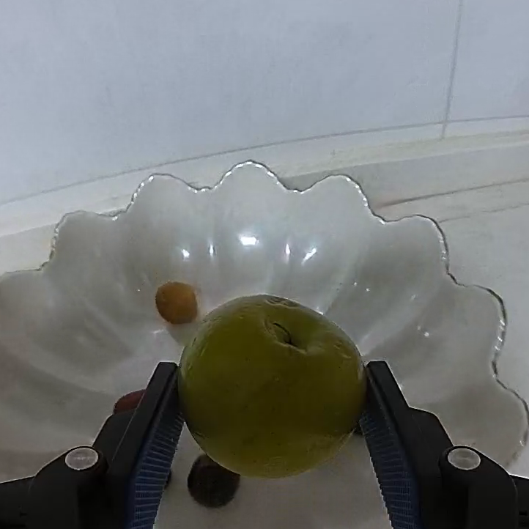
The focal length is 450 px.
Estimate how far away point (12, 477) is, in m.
0.180
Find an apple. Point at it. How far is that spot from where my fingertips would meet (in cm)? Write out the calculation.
Where the fingertips would meet: at (274, 374), depth ~ 12.9 cm
Apple: at (270, 379), depth ~ 9.5 cm
Forward = object depth - fingertip depth = 9.5 - 12.9 = -3.4 cm
Right of the fingertips ~ -0.1 cm
Down from the fingertips ~ -0.8 cm
Distance = sqrt(forward**2 + right**2 + down**2) = sqrt((-3.4)**2 + (-0.1)**2 + (-0.8)**2) = 3.5 cm
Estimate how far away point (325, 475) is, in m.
0.209
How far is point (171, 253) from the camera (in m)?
0.289
